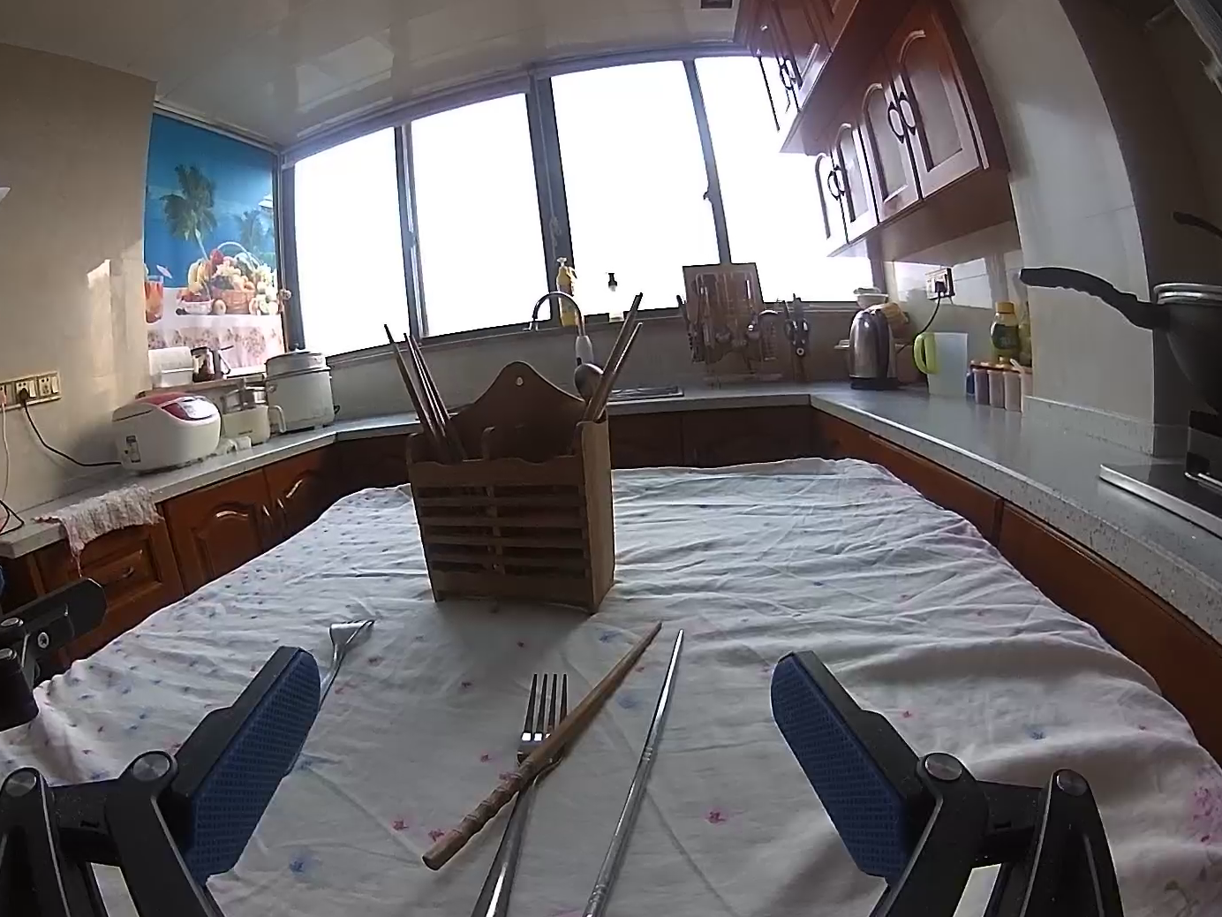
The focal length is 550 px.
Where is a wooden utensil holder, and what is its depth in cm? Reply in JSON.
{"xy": [523, 526], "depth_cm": 40.0}
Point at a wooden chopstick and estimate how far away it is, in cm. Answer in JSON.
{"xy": [582, 714], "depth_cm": 26.6}
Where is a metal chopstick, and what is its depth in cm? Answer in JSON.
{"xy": [597, 901], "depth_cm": 15.5}
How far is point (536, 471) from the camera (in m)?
0.385
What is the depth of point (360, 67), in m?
1.642
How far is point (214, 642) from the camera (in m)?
0.382
